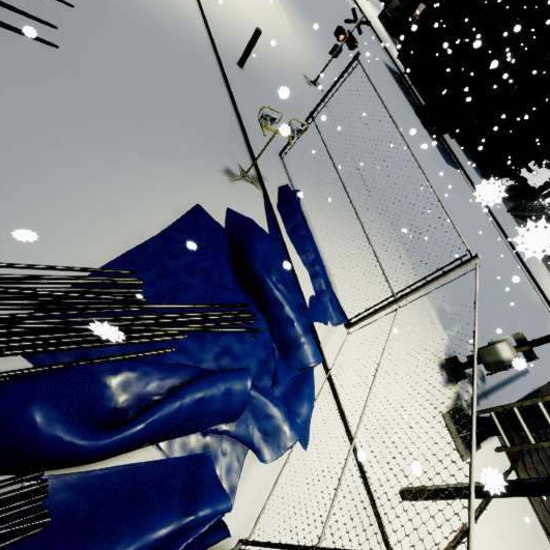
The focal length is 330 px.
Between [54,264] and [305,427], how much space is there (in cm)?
448

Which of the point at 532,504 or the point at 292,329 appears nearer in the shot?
the point at 292,329

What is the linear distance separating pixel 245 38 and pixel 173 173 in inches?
327

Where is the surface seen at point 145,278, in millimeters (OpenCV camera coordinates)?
(-2040, 62, 5327)

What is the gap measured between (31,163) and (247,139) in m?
5.13

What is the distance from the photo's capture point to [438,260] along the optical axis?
43.3ft

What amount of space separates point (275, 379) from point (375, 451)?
2.45m

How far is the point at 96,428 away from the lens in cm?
362

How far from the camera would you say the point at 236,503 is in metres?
4.41

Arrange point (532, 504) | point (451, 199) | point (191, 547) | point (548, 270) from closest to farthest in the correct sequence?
point (191, 547)
point (532, 504)
point (451, 199)
point (548, 270)

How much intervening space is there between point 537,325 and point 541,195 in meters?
22.9

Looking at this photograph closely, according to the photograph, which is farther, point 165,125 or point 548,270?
point 548,270

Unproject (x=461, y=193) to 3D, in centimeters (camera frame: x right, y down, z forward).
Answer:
(1199, -521, 2101)

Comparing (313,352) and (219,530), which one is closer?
(219,530)

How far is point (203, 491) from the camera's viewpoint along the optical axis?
399 cm

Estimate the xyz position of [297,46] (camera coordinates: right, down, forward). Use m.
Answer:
(1.05, -10.21, 15.14)

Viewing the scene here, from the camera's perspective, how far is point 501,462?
8.24 m

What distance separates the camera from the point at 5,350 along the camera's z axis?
3785mm

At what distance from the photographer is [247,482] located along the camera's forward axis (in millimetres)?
4633

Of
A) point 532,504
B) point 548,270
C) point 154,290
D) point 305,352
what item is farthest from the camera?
point 548,270

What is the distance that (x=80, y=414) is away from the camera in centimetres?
360

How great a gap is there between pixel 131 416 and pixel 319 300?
4315 millimetres

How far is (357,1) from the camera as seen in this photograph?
107 ft
